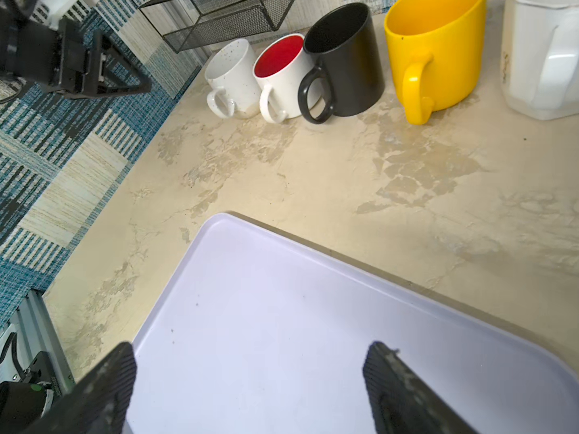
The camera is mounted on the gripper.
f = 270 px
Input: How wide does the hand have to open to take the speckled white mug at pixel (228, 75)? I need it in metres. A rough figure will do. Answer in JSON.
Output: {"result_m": 0.08}
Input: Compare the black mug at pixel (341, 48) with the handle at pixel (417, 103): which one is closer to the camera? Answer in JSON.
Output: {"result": "handle"}
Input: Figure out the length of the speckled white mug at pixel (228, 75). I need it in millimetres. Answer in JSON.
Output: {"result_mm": 121}
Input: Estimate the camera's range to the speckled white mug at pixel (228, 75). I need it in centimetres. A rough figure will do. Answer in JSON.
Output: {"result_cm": 43}
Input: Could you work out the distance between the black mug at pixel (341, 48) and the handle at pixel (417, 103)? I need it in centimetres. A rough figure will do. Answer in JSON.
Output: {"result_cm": 10}
